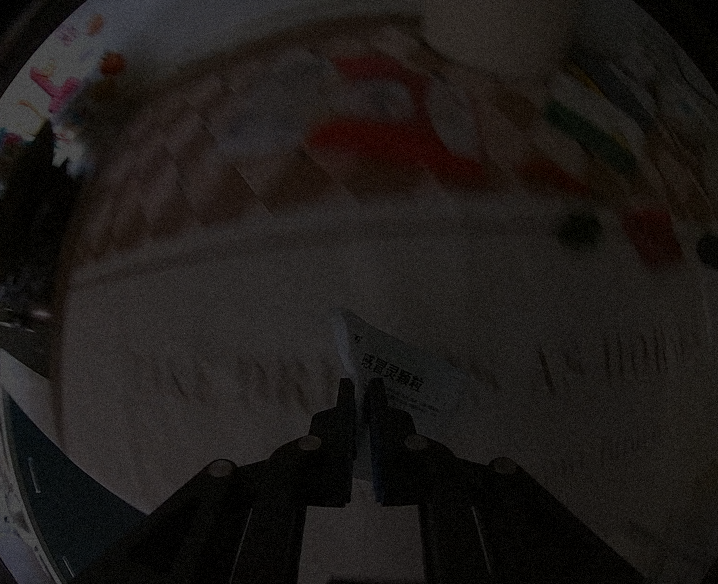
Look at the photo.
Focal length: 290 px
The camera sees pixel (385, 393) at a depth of 9.9 centimeters.
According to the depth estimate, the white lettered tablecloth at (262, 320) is 15.1 centimeters from the camera.
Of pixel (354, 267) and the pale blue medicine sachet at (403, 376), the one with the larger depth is pixel (354, 267).
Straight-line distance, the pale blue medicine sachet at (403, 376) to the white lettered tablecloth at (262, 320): 8.4 centimeters.
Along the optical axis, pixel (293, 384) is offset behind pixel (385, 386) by 3.0 centimeters.
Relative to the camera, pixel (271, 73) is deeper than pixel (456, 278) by 7.9 centimeters.
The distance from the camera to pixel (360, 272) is 14.9 centimeters.
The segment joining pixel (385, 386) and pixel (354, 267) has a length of 6.6 centimeters.
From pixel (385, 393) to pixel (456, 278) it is 7.3 centimeters.
